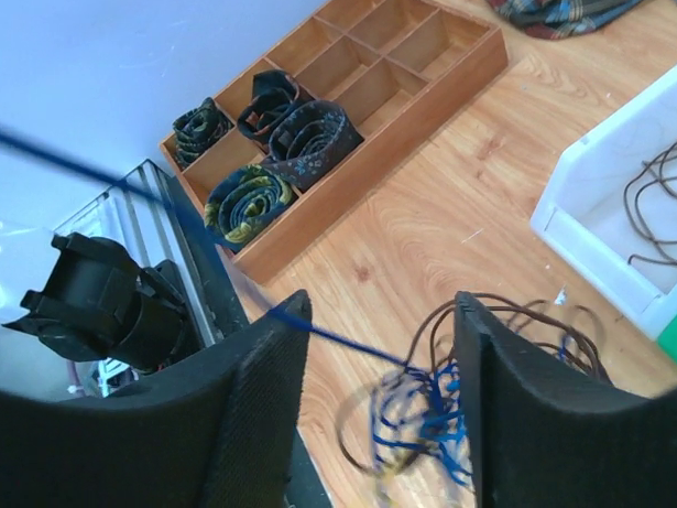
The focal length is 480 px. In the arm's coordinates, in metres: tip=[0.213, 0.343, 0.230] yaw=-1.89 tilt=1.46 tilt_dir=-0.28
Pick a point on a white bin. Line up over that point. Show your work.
White bin: at (590, 168)
Spot straight below the gripper: (503, 439)
Offset right in the picture ≈ 0.092 m
Offset up in the picture ≈ 0.164 m
Picture right, in the arm's axes = (cos(yaw), sin(yaw)) = (cos(-1.89), sin(-1.89)) = (-0.314, -0.949)
Picture up, in the arm's axes = (-sin(yaw), cos(yaw)) = (0.949, -0.314)
Move = offset right × picture right + offset up × picture up = 0.092 × (-0.314, -0.949) + 0.164 × (0.949, -0.314) = (0.127, -0.139) m
Target = tip + move = (0.213, 0.343) + (0.127, -0.139) = (0.340, 0.204) m
Length of the move = √(0.127² + (-0.139)²) = 0.188 m
Lined up before the move (within 0.02 m)? 0.188 ≥ 0.02, so no
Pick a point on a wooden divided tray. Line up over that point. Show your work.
Wooden divided tray: at (382, 77)
Spot straight below the gripper: (503, 439)
Offset right in the picture ≈ -0.081 m
Offset up in the picture ≈ 0.370 m
Picture right, in the arm's axes = (cos(yaw), sin(yaw)) = (cos(-1.89), sin(-1.89)) = (-0.314, -0.949)
Picture up, in the arm's axes = (-sin(yaw), cos(yaw)) = (0.949, -0.314)
Move = offset right × picture right + offset up × picture up = -0.081 × (-0.314, -0.949) + 0.370 × (0.949, -0.314) = (0.377, -0.039) m
Target = tip + move = (0.213, 0.343) + (0.377, -0.039) = (0.590, 0.304) m
Length of the move = √(0.377² + (-0.039)²) = 0.379 m
Lined up before the move (within 0.02 m)? 0.379 ≥ 0.02, so no
